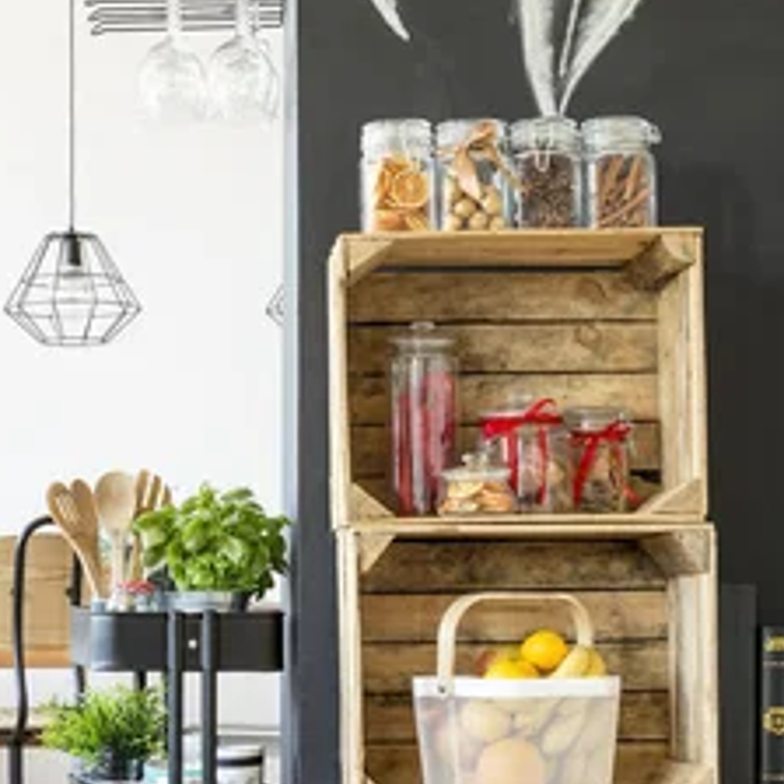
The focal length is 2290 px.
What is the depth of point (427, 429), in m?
3.254
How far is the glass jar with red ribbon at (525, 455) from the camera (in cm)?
321.3
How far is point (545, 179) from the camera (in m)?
3.195
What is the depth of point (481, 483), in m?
3.164
